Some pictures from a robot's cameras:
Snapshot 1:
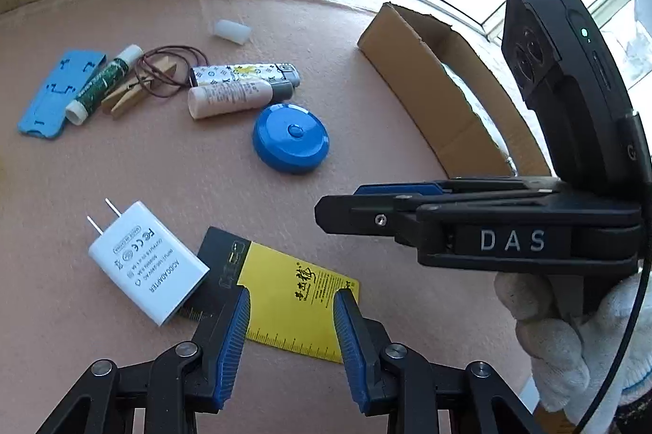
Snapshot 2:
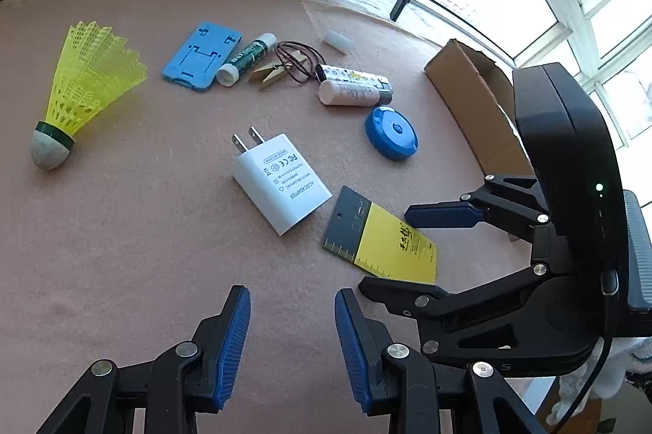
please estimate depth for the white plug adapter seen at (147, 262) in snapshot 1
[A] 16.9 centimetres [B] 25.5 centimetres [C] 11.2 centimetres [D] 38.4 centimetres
[C]

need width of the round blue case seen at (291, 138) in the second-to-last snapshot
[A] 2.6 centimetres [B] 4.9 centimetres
[B]

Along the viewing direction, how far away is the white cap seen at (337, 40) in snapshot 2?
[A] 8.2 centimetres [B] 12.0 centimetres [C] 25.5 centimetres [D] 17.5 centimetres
[C]

